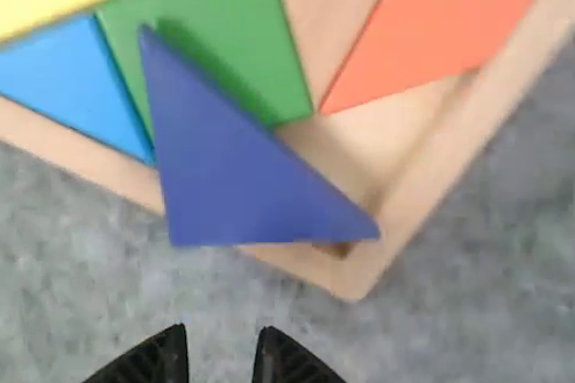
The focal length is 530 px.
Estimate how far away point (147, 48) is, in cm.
10.4
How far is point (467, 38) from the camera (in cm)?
10.6
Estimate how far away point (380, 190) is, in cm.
12.6
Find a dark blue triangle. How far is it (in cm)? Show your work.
Position in the image: (235, 174)
Endpoints: (169, 236), (264, 127)
Apparent size = √((264 − 169)² + (236 − 127)²) = 145 px
Physical size ≈ 3.3 cm
Depth = focal length × physical size ÷ apparent size = 530 × 3.3 ÷ 145 = 12.1 cm
